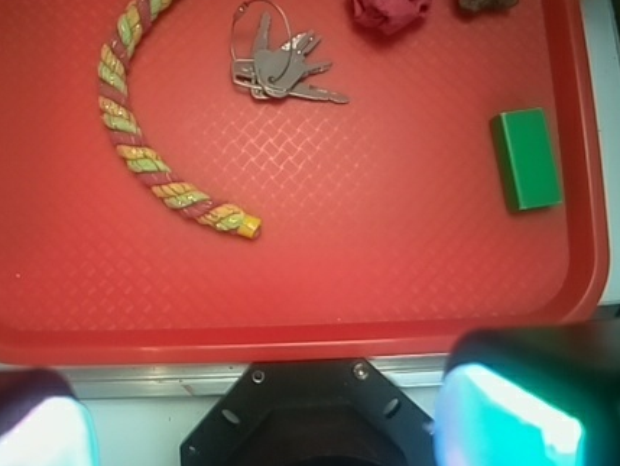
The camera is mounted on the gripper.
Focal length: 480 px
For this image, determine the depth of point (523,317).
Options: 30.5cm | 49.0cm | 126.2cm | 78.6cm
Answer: 30.5cm
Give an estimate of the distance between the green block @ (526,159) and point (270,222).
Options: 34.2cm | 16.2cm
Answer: 16.2cm
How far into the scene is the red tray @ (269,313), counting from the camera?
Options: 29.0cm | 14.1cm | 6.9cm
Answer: 29.0cm
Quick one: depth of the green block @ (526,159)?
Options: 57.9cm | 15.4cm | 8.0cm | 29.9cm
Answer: 29.9cm
